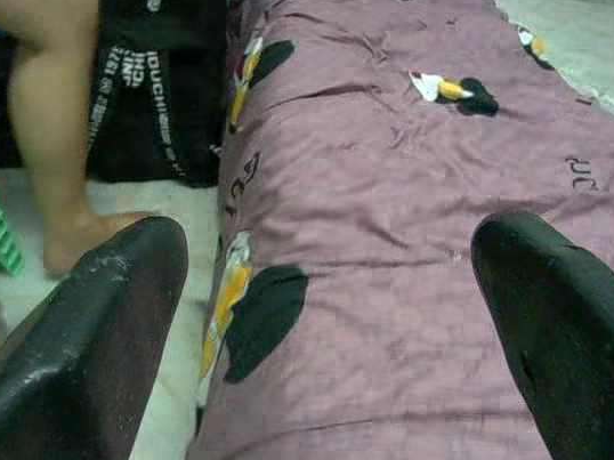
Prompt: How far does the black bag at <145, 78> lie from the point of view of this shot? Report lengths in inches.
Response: I'd estimate 35.8 inches.

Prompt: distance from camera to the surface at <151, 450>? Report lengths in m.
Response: Approximately 0.655 meters.

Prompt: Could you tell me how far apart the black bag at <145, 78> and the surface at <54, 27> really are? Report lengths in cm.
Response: 27.3 centimeters or so.

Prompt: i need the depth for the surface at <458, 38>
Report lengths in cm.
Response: Roughly 79.4 centimeters from the viewpoint.

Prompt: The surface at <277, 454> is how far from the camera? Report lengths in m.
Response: 0.281 meters.

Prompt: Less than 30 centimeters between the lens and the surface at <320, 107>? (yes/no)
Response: No.

